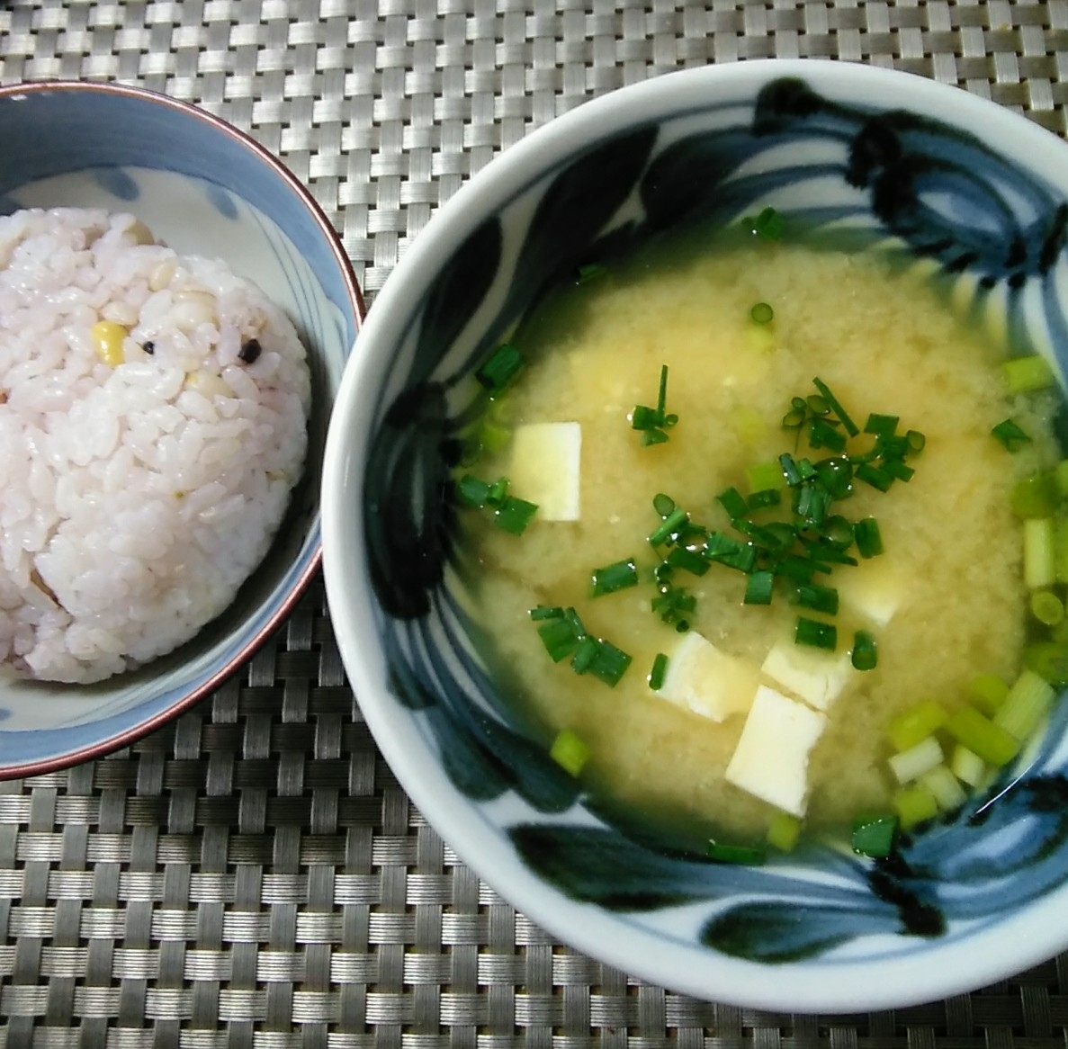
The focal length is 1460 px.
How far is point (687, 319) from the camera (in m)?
0.221
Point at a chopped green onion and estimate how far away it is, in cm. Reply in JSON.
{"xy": [982, 736], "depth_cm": 20.9}
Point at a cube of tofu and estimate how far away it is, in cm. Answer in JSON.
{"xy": [776, 751], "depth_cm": 20.8}
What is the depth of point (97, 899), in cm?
23.3
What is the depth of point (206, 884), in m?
0.232
